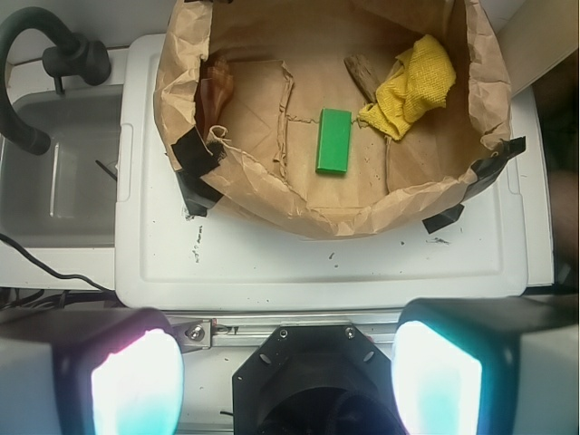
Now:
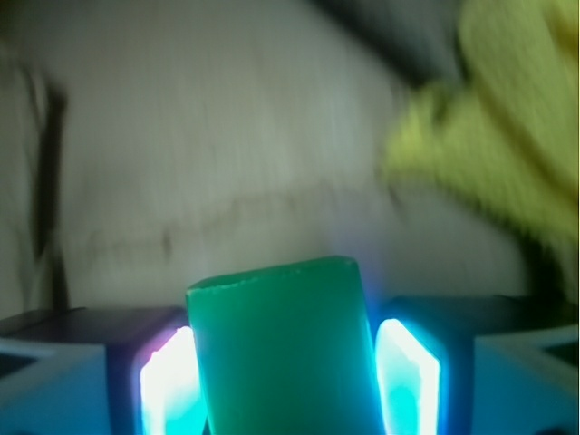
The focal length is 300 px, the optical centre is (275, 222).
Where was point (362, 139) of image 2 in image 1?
[354, 103]
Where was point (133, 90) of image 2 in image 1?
[307, 78]
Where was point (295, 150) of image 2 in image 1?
[339, 101]
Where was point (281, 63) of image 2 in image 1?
[341, 82]
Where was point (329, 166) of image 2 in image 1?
[346, 106]
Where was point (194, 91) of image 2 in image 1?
[321, 83]
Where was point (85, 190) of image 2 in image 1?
[290, 97]
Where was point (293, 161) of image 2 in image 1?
[338, 103]
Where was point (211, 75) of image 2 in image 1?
[325, 80]
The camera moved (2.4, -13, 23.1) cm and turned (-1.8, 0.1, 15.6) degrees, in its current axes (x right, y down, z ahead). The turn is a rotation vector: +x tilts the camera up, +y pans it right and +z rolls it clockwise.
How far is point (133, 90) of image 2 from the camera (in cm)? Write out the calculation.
In image 1: (307, 78)
Lens distortion: small
Corrected for the turn = (307, 78) rotated by (1.8, -0.1, -15.6) degrees = (265, 63)
Parallax in x = 265 - 133 = 132 px
Pixels from centre = 265 - 275 = -10 px
Depth = (focal length * move right - pixels from centre * move ahead) / parallax = (300 * 2.4 - (-10) * 23.1) / 132 = (720 - (-231)) / 132 = 951 / 132 = 7.2 cm
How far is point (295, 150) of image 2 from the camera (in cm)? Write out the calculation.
In image 1: (339, 101)
Lens distortion: small
Corrected for the turn = (339, 101) rotated by (1.8, -0.1, -15.6) degrees = (303, 77)
Parallax in y = 77 - 150 = -73 px
Pixels from centre = 77 - 222 = -145 px
Depth = (focal length * move down - pixels from centre * move ahead) / parallax = (300 * (-13) - (-145) * 23.1) / (-73) = (-3900 - (-3349.5)) / (-73) = -550.5 / (-73) = 7.5 cm
